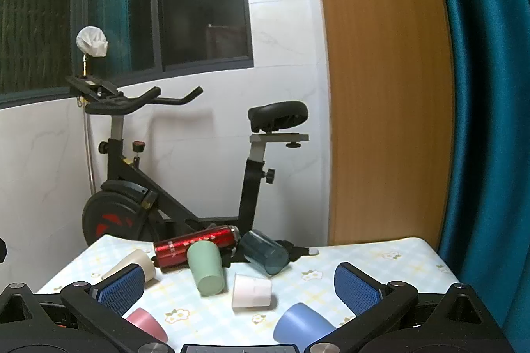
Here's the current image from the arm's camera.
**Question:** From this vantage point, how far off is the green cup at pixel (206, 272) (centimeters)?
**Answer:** The camera is 50.1 centimeters from the green cup at pixel (206, 272).

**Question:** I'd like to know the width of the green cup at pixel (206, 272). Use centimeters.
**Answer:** 5.9 centimeters

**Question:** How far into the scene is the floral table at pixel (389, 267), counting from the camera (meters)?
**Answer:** It's 0.523 meters away.

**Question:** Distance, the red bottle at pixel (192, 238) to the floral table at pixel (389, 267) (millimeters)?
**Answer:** ~415 millimeters

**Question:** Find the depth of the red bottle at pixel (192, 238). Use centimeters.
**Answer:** I'd estimate 60.7 centimeters.

